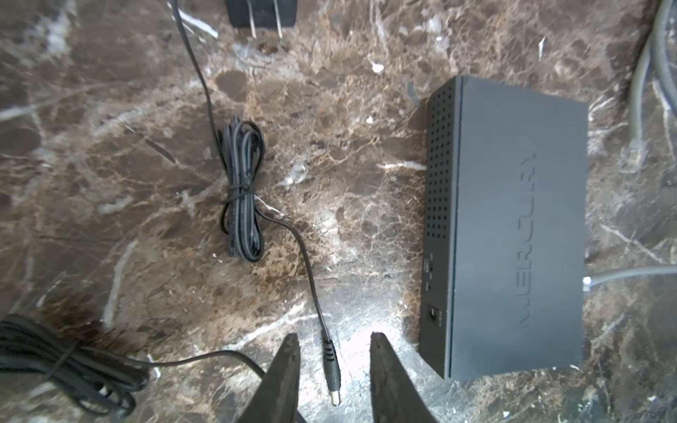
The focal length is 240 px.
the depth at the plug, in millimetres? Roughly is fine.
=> 134 mm.
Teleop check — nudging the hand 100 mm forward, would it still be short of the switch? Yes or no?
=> No.
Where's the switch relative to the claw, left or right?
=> Right.
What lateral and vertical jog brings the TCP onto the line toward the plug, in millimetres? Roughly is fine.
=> 2 mm left and 46 mm down.
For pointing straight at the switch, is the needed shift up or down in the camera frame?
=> Up.
